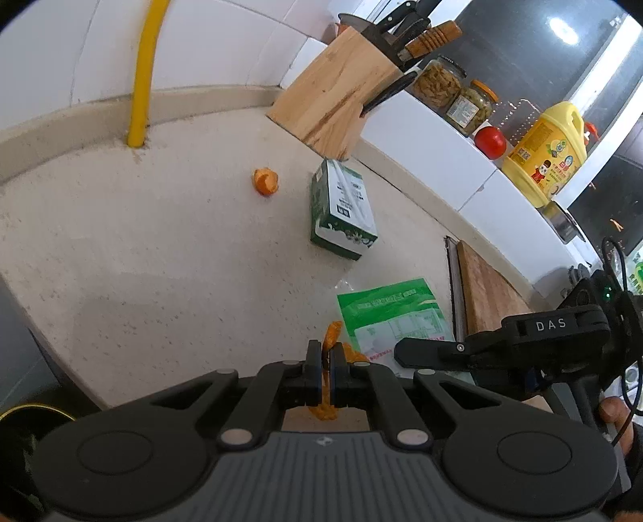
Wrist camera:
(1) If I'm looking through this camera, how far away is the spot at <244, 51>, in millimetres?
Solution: Somewhere near 345 millimetres.
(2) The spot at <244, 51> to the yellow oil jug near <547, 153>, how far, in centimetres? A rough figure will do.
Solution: About 56 centimetres apart.
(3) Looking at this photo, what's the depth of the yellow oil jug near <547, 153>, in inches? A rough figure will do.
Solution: About 17 inches from the camera.
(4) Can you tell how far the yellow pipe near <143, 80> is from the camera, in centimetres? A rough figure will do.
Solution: Maybe 20 centimetres.
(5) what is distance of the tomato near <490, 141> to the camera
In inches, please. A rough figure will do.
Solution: I'd say 19 inches.
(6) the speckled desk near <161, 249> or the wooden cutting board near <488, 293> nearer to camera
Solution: The speckled desk sits closer.
